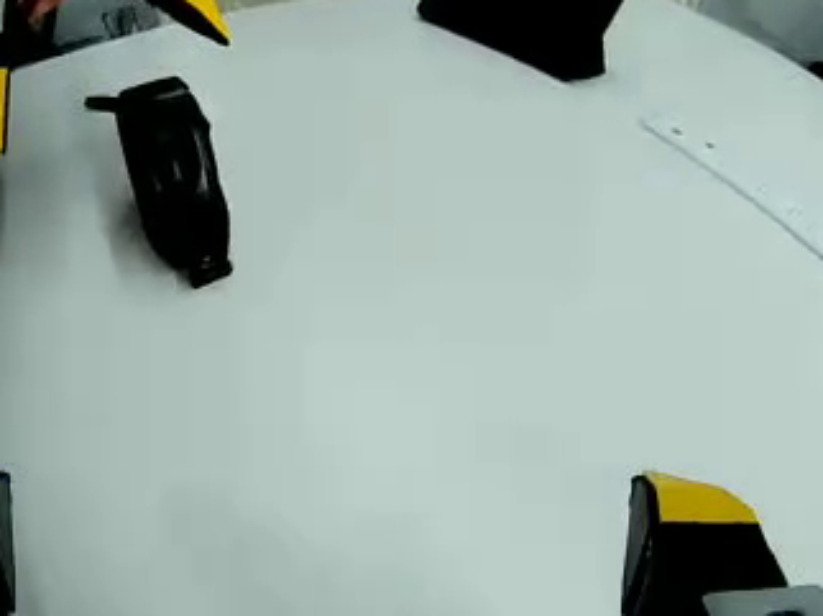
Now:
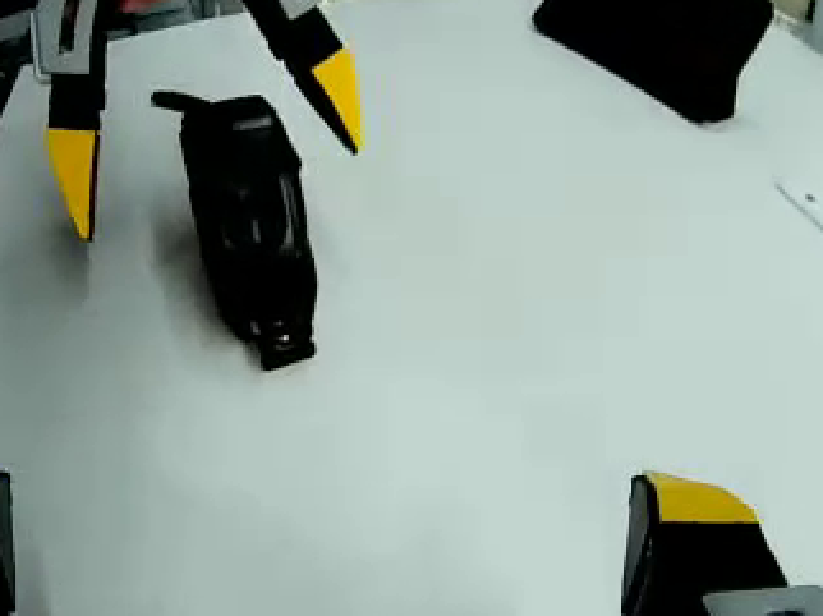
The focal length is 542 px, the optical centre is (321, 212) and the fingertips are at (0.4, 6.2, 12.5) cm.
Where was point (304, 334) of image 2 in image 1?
[224, 259]
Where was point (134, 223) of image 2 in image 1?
[84, 205]
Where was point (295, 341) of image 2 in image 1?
[215, 261]
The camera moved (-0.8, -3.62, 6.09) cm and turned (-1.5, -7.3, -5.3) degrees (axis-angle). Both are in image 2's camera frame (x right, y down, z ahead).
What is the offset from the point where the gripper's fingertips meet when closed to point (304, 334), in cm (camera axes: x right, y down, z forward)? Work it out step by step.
Match in image 1: (224, 259)
Lens distortion: small
With the camera's turn undone = (224, 259) rotated by (1.5, 7.3, 5.3) degrees = (291, 238)
Parallax in y = 238 − 334 = -96 px
Pixels from centre = 238 − 212 = 26 px
Depth = (focal length × move down − pixels from centre × move ahead) ÷ parallax = (542 × (-3.62) − 26 × 6.09) ÷ (-96) = (-1962.04 − 158.34) ÷ (-96) = -2120.38 ÷ (-96) = 22.1 cm
Right of the camera = (x − centre x) × depth ÷ focal length = (304 − 321) × 22.1 ÷ 542 = -0.7 cm
Down from the camera = (y − centre y) × depth ÷ focal length = (334 − 212) × 22.1 ÷ 542 = 5.0 cm
From the fingertips = (right, down, depth) − fingertips = (-0.7, 5.0, 22.1) − (0.4, 6.2, 12.5) = (-1.1, -1.2, 9.6) cm
Would the fingertips close on that exact spot? no
